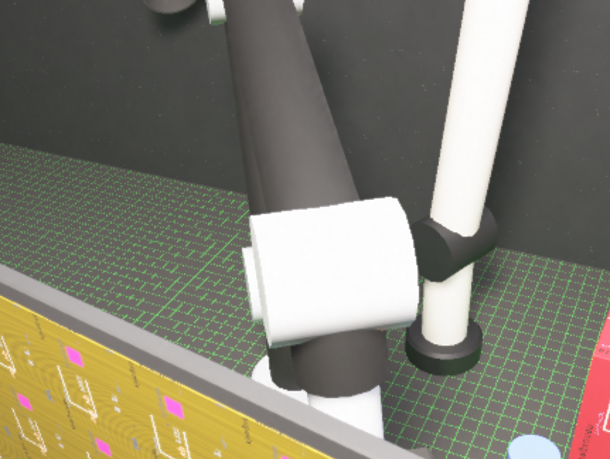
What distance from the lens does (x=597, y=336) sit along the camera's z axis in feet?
3.13

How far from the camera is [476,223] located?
2.679 feet

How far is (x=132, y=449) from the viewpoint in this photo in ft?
0.98

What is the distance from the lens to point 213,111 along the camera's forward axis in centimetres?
124.7
